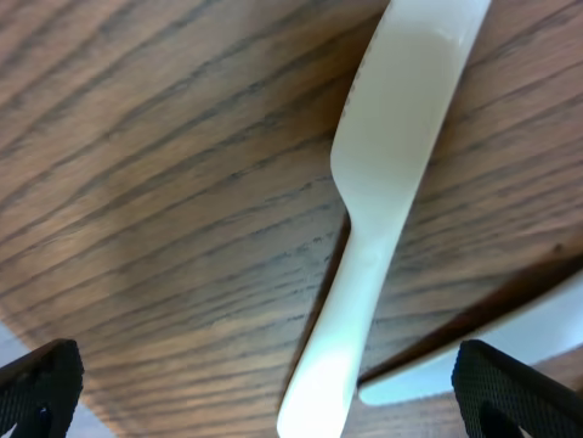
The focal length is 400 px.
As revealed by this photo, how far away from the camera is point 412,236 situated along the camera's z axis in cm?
11.3

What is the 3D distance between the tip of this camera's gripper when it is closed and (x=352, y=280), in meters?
0.035

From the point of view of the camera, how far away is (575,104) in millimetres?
96

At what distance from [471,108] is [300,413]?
113 millimetres

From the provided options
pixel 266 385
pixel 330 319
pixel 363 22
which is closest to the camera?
pixel 363 22

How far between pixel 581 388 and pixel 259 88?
137mm

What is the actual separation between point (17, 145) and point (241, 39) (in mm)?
71

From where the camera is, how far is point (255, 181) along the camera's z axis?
0.108 m

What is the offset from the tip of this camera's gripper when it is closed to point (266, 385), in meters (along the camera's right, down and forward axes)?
(-0.002, 0.025, 0.046)

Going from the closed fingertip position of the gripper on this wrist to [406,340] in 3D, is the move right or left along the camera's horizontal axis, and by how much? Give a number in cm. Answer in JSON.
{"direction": "right", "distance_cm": 4.4}

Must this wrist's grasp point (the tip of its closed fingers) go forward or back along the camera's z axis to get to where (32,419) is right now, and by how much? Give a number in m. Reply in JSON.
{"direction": "back", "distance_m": 0.018}

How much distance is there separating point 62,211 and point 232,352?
0.072 m

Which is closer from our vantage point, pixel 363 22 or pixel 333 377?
pixel 363 22

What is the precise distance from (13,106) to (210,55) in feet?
0.190

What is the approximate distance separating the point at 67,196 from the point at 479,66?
0.116 meters

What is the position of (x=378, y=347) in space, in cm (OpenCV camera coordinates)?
(2.8, 4.2, 13.0)

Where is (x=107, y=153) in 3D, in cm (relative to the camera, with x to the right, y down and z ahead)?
(-5.2, -1.8, 10.7)

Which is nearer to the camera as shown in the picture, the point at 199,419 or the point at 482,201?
the point at 482,201

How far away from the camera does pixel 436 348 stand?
0.424 feet

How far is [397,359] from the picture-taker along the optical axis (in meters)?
0.132

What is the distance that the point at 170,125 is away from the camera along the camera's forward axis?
103 mm

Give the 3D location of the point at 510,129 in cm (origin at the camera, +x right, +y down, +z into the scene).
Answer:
(5.3, -2.2, 9.9)

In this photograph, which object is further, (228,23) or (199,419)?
(199,419)

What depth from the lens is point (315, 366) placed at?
13.0cm

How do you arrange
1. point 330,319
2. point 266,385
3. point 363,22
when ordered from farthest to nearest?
point 266,385 → point 330,319 → point 363,22

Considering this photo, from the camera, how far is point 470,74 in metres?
0.095

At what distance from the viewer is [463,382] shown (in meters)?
0.094
